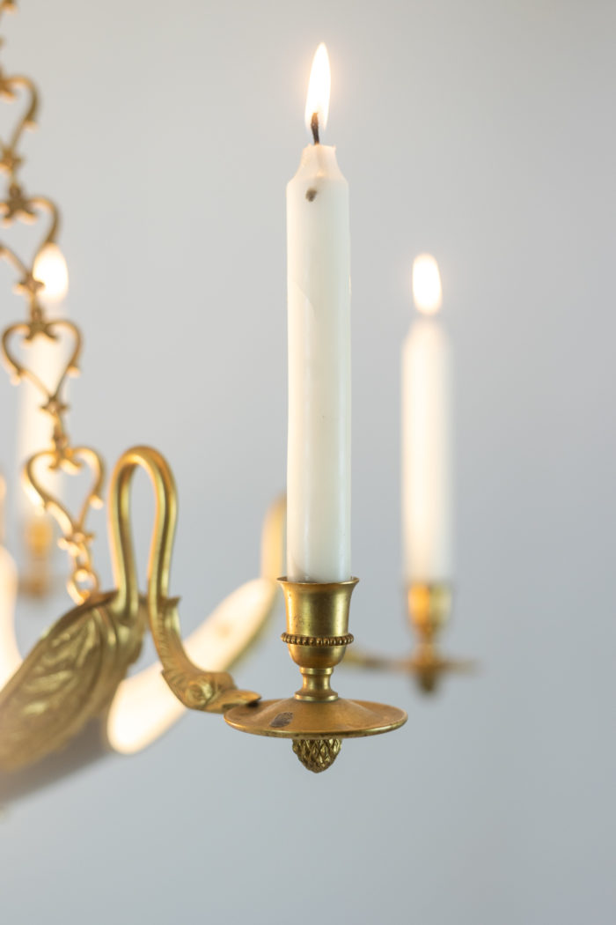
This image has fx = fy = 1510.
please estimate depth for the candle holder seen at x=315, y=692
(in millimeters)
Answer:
About 479 millimeters.
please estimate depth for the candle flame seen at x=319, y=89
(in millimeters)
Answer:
About 517 millimeters.
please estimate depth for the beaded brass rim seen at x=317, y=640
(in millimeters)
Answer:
About 475 millimeters.
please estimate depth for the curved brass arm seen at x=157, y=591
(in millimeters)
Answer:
About 586 millimeters.
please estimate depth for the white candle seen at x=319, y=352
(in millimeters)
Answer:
About 470 millimeters.
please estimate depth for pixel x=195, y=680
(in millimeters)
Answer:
About 551 millimeters.
